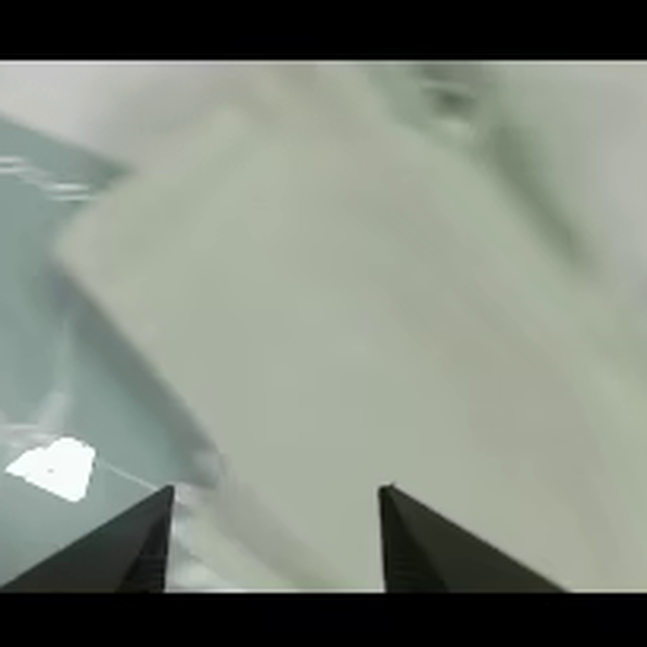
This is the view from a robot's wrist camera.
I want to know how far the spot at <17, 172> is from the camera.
31.0 centimetres
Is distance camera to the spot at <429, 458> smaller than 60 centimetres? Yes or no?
yes
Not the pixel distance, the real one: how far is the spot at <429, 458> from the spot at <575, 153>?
13.0 centimetres
